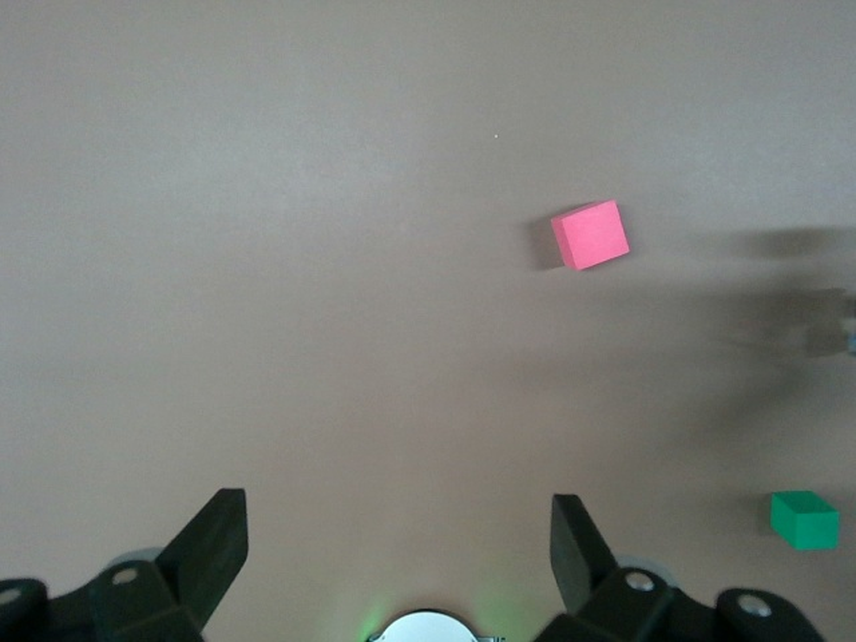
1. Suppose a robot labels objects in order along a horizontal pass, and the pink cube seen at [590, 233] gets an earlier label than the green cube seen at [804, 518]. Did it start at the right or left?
left
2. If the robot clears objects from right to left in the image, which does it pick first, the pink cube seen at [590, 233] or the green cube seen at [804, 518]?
the green cube
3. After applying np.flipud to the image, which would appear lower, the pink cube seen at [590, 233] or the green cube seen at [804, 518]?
the pink cube
